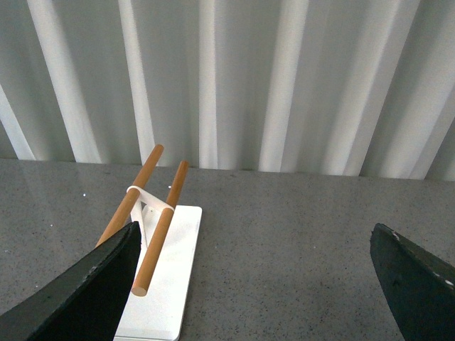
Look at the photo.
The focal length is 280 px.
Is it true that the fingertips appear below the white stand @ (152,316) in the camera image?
no
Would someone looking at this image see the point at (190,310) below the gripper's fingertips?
yes
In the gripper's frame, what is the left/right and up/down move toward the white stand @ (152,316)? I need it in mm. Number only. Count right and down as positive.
(-105, 269)
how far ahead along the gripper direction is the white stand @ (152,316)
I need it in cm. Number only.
14.5
